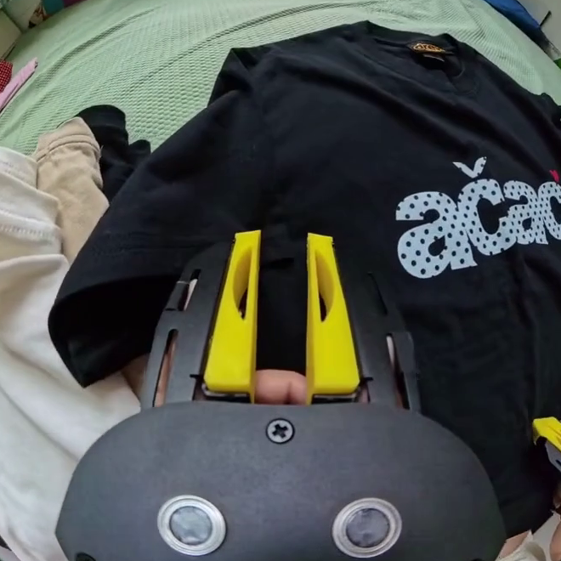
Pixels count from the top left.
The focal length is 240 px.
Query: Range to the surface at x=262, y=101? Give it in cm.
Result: Estimated at 19 cm.
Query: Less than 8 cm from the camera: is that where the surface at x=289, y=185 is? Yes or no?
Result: No
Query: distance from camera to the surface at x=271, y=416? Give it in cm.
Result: It's roughly 5 cm from the lens.
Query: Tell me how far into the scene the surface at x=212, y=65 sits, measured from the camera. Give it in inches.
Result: 8 in.
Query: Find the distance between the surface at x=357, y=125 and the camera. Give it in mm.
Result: The camera is 188 mm from the surface at x=357, y=125.
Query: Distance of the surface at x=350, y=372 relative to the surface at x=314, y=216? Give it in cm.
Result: 14 cm
